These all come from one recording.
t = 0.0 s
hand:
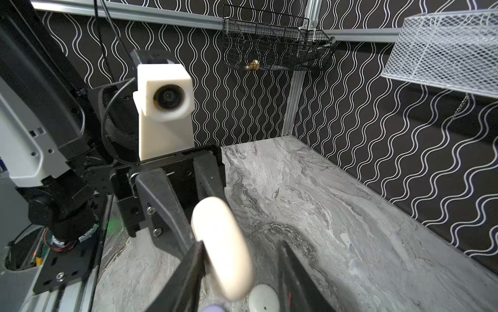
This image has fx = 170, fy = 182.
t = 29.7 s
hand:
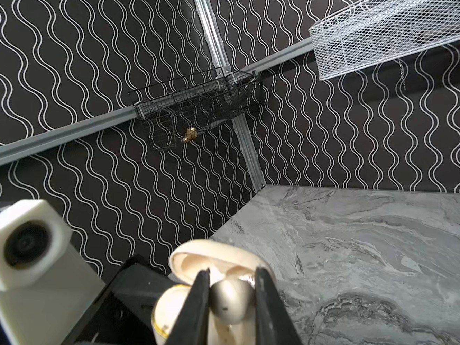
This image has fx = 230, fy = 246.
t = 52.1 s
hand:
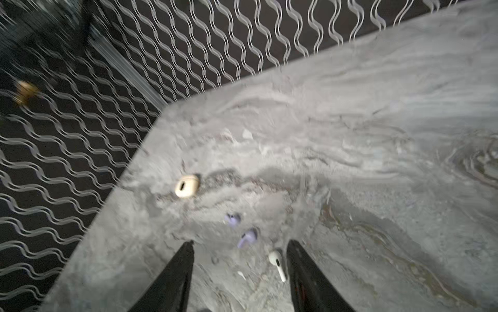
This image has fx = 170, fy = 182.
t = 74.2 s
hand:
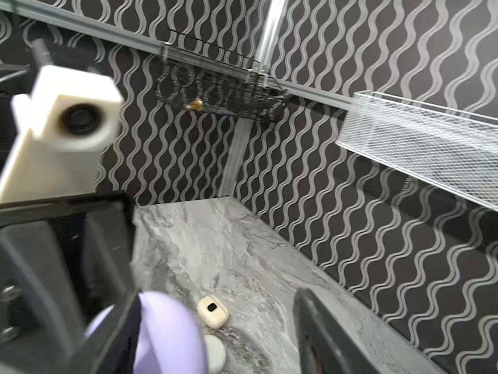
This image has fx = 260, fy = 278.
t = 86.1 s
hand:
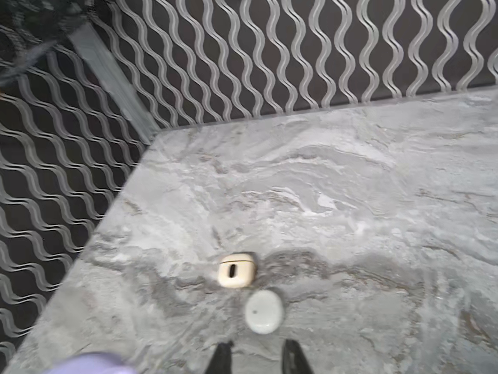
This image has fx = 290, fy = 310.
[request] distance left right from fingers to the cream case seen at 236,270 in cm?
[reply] 2.5 cm to the left
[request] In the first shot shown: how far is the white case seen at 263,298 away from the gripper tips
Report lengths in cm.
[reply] 25.0 cm
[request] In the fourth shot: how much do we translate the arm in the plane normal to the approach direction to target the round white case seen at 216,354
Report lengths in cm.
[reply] 0.0 cm to the right and 32.1 cm down
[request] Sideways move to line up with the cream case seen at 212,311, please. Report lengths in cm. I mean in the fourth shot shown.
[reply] 0.5 cm to the left
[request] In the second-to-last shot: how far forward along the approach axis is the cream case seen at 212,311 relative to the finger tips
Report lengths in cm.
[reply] 21.9 cm
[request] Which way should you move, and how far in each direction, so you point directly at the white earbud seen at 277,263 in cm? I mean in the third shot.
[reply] 5.0 cm to the right and 13.3 cm down
